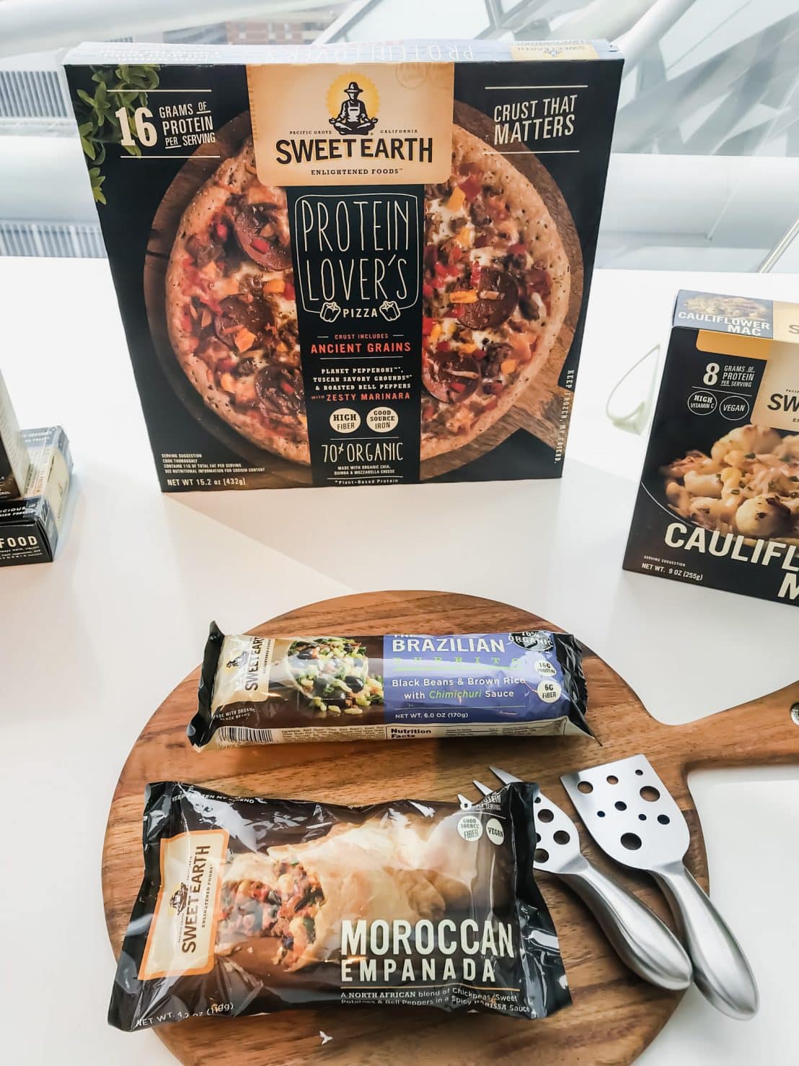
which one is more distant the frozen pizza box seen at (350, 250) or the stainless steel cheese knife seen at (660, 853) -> The frozen pizza box
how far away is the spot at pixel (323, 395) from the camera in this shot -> Approximately 74.1 centimeters
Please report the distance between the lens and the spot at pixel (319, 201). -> Approximately 67.3 centimeters
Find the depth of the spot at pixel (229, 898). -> Approximately 56.0 centimeters
